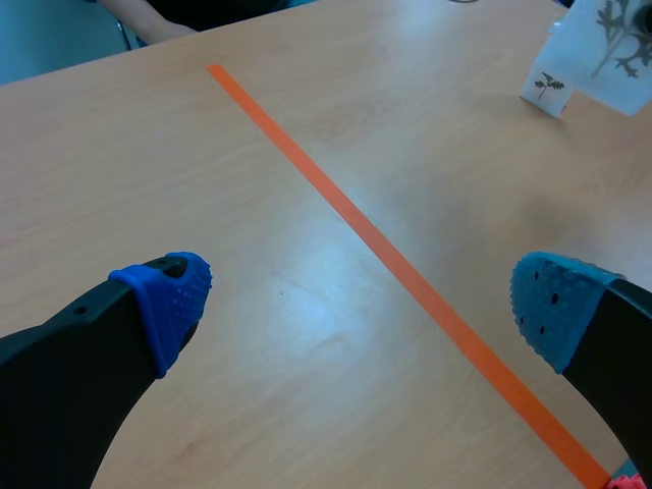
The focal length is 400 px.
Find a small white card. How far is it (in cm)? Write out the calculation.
Location: (546, 91)
Endpoints: (528, 79), (565, 102)
Span in the image = sqrt((565 - 528)**2 + (102 - 79)**2) = 44 px
Real span ~ 5.5 cm
Distance from the camera = focal length * real span / span in the image = 400 * 5.5 / 44 = 50.0 cm
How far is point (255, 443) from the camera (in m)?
0.27
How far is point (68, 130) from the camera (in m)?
0.45
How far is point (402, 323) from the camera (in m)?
0.32
